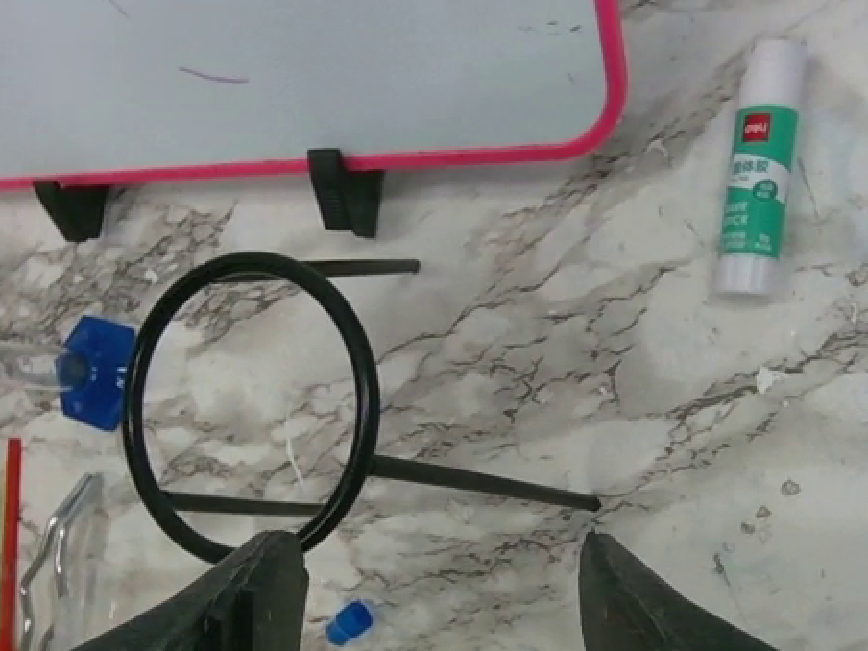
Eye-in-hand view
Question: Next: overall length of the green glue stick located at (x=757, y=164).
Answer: About 8.2 cm.

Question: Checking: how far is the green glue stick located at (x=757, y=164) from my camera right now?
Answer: About 26.2 cm.

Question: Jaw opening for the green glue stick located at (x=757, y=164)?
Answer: About 2.0 cm.

